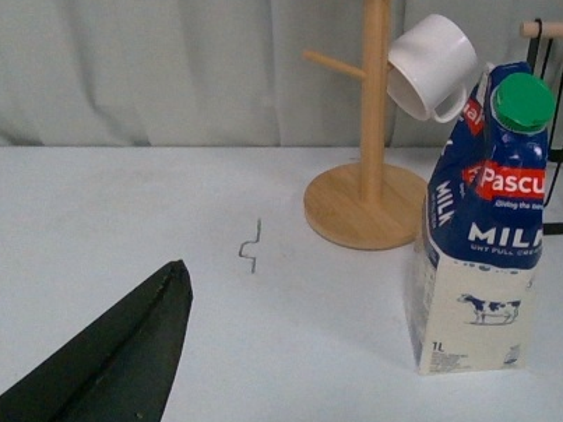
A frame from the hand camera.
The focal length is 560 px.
> If the photo is revealed on screen with a downward wipe, which of the cup or the wooden mug tree shows up first?
the cup
> If the gripper moved sideways into the cup, which side of the gripper, right or left, would lead into the contact, as the camera sees it?
right
> In the unaltered camera image, is the cup to the left or right of the gripper?
right
